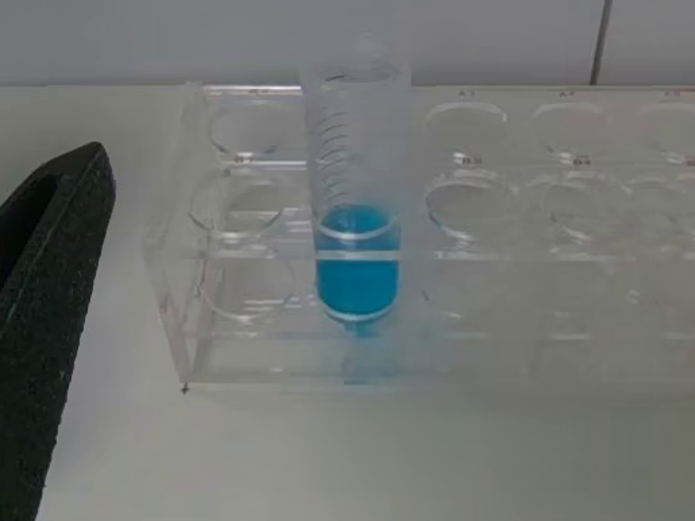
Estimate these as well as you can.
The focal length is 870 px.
Find the real distance, not the image one, between pixel (x=506, y=280) and the rack at pixel (x=553, y=348). Use centimeters. 3.1 centimetres
Find the real distance, not the image one, between pixel (x=467, y=105) and pixel (x=150, y=402). Use centimeters. 20.9 centimetres
Find the real distance, not the image one, between the blue tube at pixel (x=356, y=255) and pixel (x=302, y=479). Use centimeters. 7.9 centimetres
Find the real distance, not the image one, between pixel (x=563, y=69) and pixel (x=410, y=440). Use centimeters. 22.0 centimetres
I'd like the distance from the camera to pixel (x=302, y=479). Use centimeters. 29.8 centimetres
